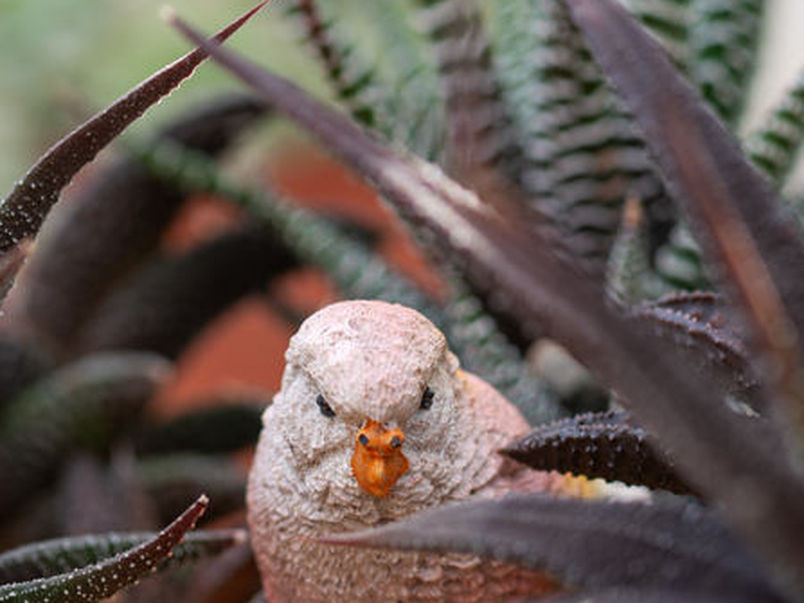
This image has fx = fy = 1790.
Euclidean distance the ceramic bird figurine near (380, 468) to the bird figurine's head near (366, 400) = 0.7 centimeters.
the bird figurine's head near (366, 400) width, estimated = 1.8 centimeters.
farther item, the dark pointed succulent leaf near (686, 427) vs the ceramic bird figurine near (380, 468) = The ceramic bird figurine.
